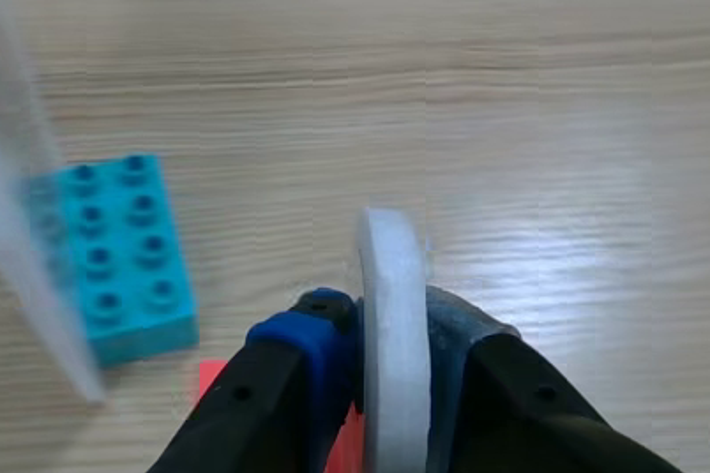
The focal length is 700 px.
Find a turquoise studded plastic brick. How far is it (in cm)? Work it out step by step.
Position in the image: (119, 260)
Edge pixels: (91, 165), (140, 357)
Size in the image = √((140 - 91)² + (357 - 165)²) = 198 px
Actual size ≈ 6.2 cm
Depth = focal length × actual size / size in the image = 700 × 6.2 / 198 = 21.9 cm
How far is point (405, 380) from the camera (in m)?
0.120
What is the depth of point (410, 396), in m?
0.120
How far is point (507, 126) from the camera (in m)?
0.265
